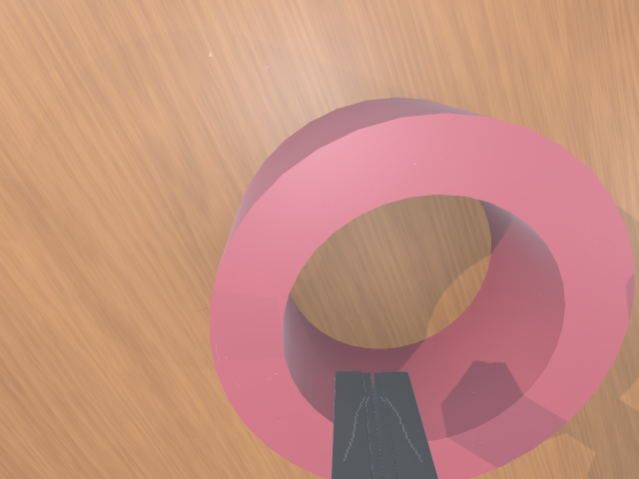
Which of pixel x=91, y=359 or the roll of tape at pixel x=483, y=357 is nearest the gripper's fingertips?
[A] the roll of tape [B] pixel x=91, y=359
A
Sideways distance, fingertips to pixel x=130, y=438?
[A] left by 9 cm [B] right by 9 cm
A
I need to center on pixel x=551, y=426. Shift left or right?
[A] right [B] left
A
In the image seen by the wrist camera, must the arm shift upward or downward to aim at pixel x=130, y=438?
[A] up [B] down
B
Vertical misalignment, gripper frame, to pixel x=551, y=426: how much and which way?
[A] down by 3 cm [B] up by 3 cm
A
